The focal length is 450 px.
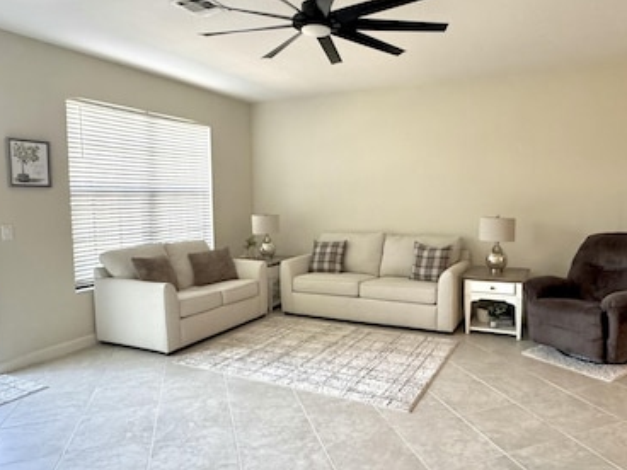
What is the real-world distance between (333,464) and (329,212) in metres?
3.85

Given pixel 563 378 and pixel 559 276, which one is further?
pixel 559 276

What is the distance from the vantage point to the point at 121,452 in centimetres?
250

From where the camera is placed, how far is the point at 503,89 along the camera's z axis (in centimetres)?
462

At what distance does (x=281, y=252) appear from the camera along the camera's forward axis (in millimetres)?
6197

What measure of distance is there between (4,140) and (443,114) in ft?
13.5

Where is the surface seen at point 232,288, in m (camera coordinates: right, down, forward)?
(-0.77, 0.53, 4.58)

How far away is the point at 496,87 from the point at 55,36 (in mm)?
4142

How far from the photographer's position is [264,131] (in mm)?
6148

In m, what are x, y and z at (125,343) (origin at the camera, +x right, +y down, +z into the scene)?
(-1.63, 0.96, 4.19)

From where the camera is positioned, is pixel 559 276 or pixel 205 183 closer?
pixel 559 276

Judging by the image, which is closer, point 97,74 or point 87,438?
point 87,438

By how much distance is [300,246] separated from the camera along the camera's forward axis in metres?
6.08

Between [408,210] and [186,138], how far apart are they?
108 inches

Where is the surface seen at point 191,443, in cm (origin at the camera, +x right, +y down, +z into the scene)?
(-64, 114, 255)

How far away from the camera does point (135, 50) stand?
4.05m

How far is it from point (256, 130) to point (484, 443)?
16.2 feet

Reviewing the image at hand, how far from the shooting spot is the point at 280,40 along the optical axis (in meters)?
3.64

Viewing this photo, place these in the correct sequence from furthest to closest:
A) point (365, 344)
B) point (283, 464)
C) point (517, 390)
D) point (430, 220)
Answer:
point (430, 220) > point (365, 344) > point (517, 390) > point (283, 464)

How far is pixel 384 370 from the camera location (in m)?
3.41

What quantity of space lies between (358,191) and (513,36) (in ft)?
8.59

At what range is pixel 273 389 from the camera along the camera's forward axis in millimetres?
3184

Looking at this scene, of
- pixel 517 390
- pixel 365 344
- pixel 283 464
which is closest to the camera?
pixel 283 464
